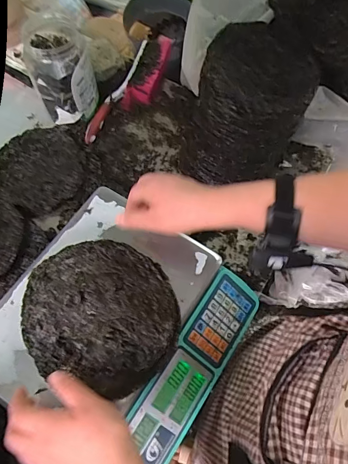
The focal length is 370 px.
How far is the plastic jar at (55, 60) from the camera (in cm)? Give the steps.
Edge pixels: (44, 11), (75, 122)
Actual size ≈ 25.3 cm
Size in pixels = √((75 − 44)² + (122 − 11)²) = 115 px
Depth = focal length × actual size / size in pixels = 370 × 25.3 / 115 = 81.4 cm
